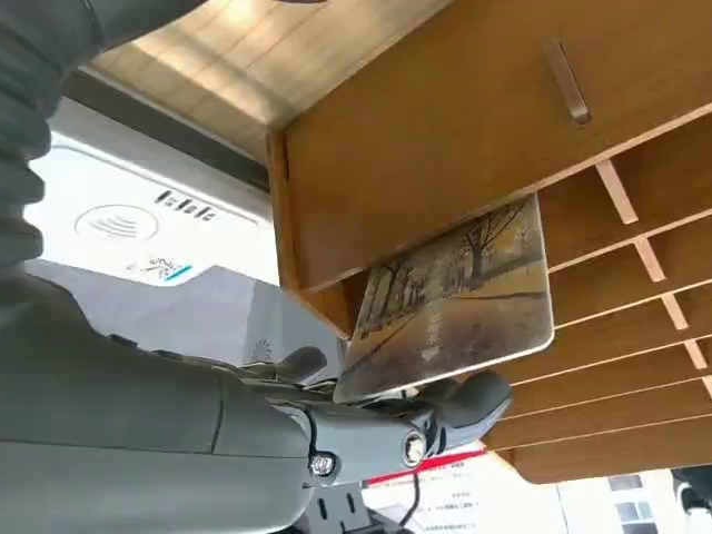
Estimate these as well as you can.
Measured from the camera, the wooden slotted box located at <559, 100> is 4.6 inches away.
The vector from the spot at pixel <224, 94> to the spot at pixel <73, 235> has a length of 3.1 inches.
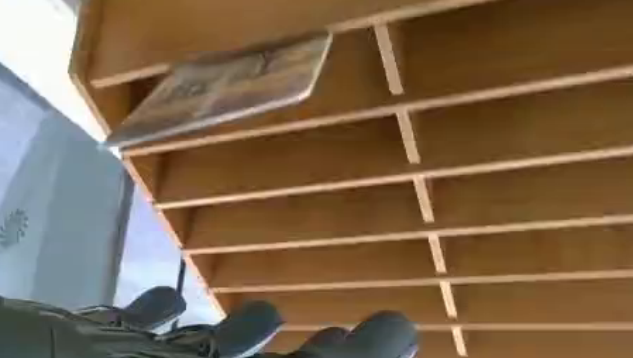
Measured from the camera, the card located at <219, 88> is 6.5 inches away.
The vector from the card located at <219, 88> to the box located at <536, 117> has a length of 3.7 inches.
